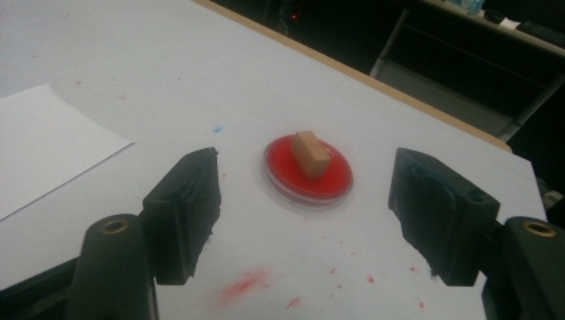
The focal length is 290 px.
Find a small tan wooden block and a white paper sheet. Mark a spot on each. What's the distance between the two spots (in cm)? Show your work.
Small tan wooden block: at (311, 155), depth ≈ 22.6 cm
White paper sheet: at (55, 143), depth ≈ 21.1 cm
Difference across the image ≈ 18.9 cm
Depth difference = 22.6 - 21.1 = 1.5 cm
Distance = √(difference across the image² + depth difference²) = √(18.9² + 1.5²) = 19.0 cm
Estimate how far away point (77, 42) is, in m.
0.324
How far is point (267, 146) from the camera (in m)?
0.276
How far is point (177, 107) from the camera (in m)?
0.283
